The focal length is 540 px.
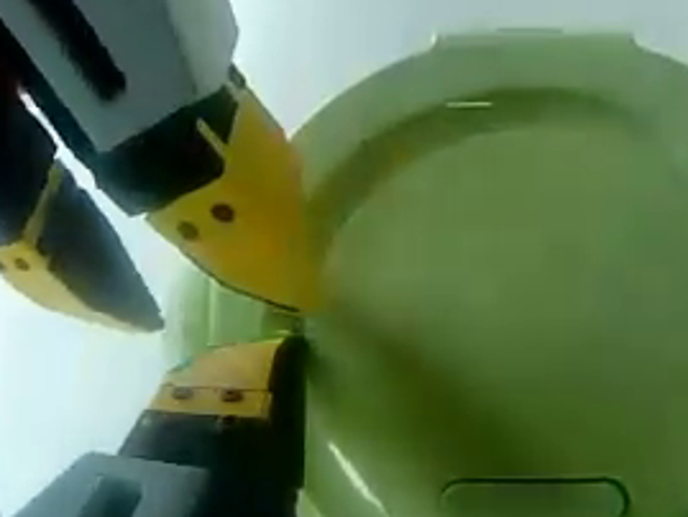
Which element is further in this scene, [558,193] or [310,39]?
[310,39]

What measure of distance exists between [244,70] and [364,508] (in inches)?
7.53

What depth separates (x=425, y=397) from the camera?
0.419ft

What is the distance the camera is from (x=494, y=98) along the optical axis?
0.413 feet

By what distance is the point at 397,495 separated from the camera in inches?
4.99

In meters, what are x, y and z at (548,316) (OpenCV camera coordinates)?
(0.046, 0.015, 0.120)

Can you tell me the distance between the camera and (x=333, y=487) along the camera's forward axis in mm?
130

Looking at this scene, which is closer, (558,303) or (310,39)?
(558,303)

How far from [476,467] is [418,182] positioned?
7.2 cm

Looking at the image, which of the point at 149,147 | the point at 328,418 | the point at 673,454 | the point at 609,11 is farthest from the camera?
the point at 609,11

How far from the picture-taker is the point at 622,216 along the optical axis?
11.6 cm

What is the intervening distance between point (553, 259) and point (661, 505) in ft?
0.224

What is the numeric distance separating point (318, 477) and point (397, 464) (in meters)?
0.020

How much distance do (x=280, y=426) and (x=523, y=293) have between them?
0.209 feet

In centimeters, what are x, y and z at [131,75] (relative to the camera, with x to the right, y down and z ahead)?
(-2.9, -2.1, 6.4)

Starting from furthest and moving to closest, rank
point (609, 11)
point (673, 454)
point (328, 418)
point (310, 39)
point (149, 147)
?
point (310, 39) → point (609, 11) → point (328, 418) → point (673, 454) → point (149, 147)

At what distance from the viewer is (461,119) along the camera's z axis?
12.9 centimetres

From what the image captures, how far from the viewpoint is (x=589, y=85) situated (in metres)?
0.117

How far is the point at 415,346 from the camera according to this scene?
5.11 inches

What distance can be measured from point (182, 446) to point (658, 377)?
0.102 metres

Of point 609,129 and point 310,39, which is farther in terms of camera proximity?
point 310,39

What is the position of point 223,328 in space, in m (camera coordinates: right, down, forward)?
(-0.032, 0.019, 0.140)

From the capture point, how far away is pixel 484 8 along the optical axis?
0.675 feet
